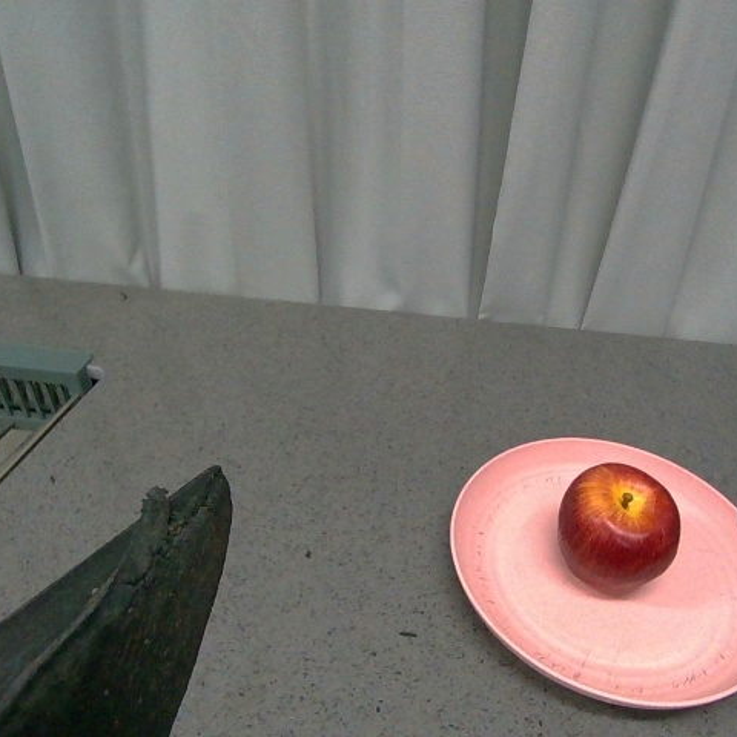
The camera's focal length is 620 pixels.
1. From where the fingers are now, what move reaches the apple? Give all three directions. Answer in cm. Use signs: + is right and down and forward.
11.3, 20.1, 21.4
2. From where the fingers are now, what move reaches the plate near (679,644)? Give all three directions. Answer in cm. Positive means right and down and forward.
15.3, 27.6, 17.3
